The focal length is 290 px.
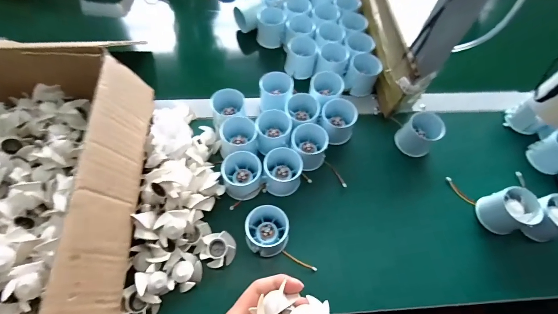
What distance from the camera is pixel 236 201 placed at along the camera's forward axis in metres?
0.417

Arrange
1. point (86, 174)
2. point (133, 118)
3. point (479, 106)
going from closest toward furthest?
point (86, 174), point (133, 118), point (479, 106)

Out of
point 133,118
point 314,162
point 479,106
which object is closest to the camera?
point 133,118

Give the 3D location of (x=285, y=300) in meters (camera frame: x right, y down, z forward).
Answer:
(0.006, 0.129, 0.262)

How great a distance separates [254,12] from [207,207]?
0.375 m

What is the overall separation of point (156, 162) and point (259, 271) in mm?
208

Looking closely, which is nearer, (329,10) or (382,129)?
(382,129)

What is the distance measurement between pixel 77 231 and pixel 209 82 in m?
0.767

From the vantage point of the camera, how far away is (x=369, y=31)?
550 mm

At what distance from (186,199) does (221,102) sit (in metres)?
0.158

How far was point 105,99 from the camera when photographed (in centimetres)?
34.3

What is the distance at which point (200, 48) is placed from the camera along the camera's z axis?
35.52 inches

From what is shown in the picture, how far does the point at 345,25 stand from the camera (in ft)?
1.823

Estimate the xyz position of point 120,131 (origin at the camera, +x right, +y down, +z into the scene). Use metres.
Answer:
(-0.192, -0.031, 0.355)

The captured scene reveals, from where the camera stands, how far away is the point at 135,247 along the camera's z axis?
370 mm

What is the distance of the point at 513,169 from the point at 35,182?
2.399 ft

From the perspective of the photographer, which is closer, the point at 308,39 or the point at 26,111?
the point at 26,111

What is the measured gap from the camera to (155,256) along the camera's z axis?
35.0 cm

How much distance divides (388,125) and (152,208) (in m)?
0.393

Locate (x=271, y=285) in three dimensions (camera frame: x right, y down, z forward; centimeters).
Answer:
(-0.7, 11.9, 27.1)

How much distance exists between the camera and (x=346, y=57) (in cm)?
50.5

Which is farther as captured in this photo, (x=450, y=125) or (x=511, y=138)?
(x=450, y=125)

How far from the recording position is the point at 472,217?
1.422 ft
